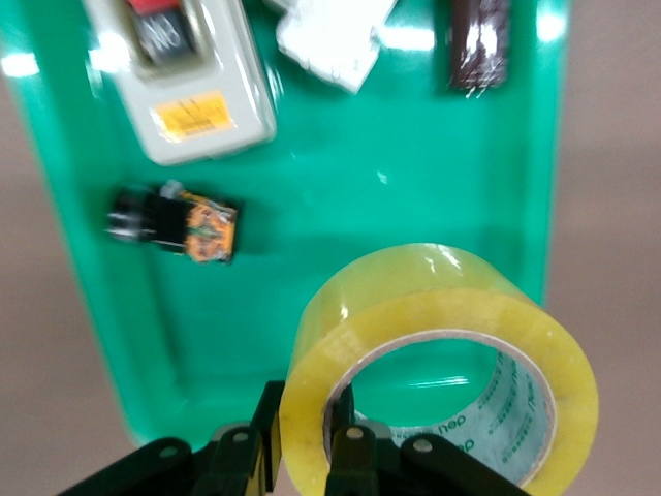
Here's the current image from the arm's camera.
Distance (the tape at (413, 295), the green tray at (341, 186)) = 12.5 cm.
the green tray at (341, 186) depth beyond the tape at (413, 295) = 11.2 cm.
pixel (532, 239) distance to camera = 22.2 cm.
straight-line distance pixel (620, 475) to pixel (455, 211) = 26.8 cm.
